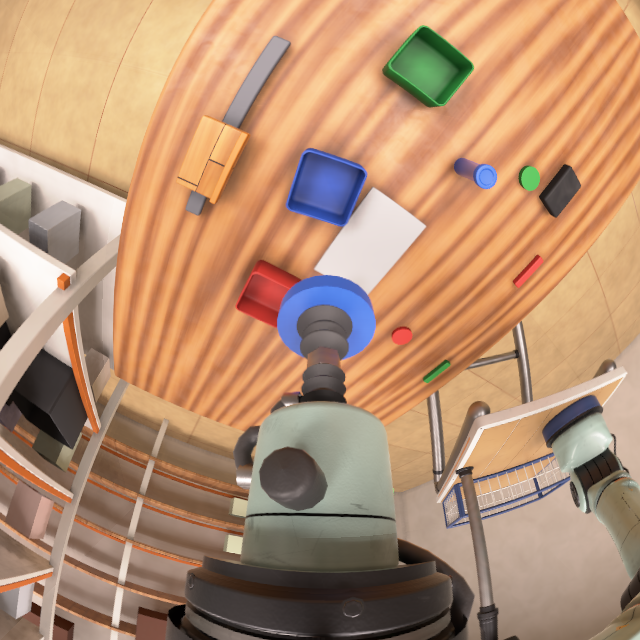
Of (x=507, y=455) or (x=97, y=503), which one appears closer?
(x=507, y=455)

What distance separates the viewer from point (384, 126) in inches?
12.52

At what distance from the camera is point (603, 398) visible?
425 millimetres

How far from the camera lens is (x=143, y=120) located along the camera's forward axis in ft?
2.715

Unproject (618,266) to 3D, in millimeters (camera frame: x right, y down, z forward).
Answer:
(2194, -393, 1153)

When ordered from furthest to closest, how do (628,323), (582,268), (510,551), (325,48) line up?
1. (510,551)
2. (628,323)
3. (582,268)
4. (325,48)

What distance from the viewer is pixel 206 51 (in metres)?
0.236

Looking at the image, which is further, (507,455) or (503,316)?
(507,455)

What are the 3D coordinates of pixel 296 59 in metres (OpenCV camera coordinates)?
(-0.032, -0.352, 0.256)

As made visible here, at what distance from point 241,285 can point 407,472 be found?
3624 millimetres

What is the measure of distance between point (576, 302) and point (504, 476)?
1.560 meters

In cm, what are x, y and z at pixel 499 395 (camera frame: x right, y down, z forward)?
(159.4, 67.0, 204.4)

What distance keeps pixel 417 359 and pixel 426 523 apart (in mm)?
4037

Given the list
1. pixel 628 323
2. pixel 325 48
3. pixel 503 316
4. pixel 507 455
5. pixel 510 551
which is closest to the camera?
pixel 325 48

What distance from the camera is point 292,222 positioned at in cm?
41.9

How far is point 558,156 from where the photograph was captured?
0.974 feet

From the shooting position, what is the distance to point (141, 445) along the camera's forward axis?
240.7cm

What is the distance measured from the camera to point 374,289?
0.496 meters

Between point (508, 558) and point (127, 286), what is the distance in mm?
4034

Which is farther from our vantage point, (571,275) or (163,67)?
(571,275)

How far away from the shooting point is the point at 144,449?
239.9 centimetres

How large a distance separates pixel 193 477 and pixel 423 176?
2905 millimetres

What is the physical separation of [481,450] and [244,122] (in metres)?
0.781
